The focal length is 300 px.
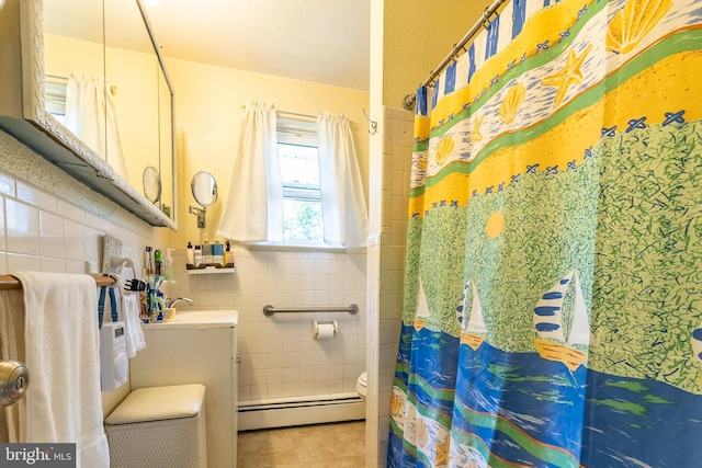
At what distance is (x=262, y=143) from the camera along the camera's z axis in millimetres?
2197

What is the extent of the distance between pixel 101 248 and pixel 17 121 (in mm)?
631

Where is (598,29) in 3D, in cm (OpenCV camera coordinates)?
(49, -41, 59)

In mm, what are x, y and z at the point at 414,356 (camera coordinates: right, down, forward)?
(245, 477, 1156)

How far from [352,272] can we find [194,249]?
1.17 meters

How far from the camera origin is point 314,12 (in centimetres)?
174

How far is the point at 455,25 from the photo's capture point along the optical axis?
142 cm

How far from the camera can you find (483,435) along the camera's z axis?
0.79m

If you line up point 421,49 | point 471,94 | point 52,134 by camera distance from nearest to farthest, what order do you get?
point 52,134 → point 471,94 → point 421,49

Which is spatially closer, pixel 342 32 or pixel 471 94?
pixel 471 94

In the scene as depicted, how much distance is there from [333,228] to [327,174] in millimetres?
431

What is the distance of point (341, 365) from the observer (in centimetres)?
233

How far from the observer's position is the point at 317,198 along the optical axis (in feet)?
8.04

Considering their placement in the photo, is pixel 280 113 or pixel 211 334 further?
pixel 280 113

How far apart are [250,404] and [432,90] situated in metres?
2.26

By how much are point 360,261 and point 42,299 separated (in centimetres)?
201

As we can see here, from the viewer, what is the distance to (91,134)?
37.7 inches

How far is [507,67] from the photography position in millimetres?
814

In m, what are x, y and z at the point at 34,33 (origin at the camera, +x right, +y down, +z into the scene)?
(-0.63, -0.40, 0.59)

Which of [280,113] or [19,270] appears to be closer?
[19,270]

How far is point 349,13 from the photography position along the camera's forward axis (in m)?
1.74

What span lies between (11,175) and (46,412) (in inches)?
19.7

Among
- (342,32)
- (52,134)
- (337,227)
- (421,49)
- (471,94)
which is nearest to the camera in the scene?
(52,134)
